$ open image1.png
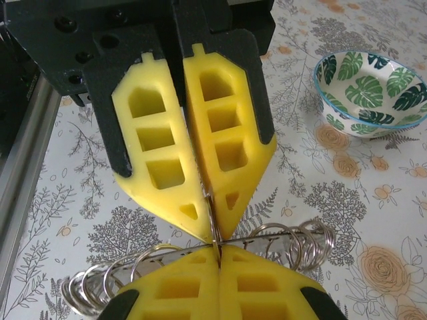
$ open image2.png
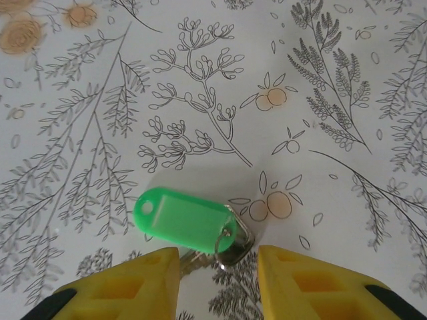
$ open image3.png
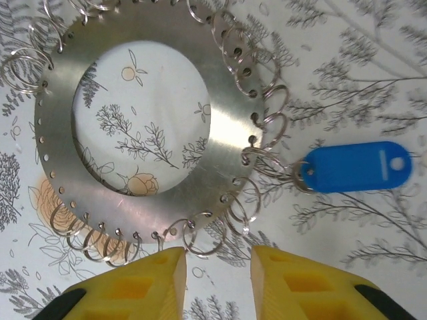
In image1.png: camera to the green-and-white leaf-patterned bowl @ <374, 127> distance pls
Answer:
approximately 24.7 cm
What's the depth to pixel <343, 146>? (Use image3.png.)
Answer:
approximately 12.4 cm
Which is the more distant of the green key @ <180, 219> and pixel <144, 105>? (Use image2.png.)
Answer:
pixel <144, 105>
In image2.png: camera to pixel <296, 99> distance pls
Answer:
approximately 13.9 cm
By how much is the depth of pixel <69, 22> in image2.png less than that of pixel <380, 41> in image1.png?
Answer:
26.4 cm
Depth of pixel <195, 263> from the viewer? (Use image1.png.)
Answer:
approximately 7.7 cm
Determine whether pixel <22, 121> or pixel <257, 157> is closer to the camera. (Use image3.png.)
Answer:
pixel <257, 157>
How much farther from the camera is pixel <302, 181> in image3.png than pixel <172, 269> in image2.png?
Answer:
5.1 cm
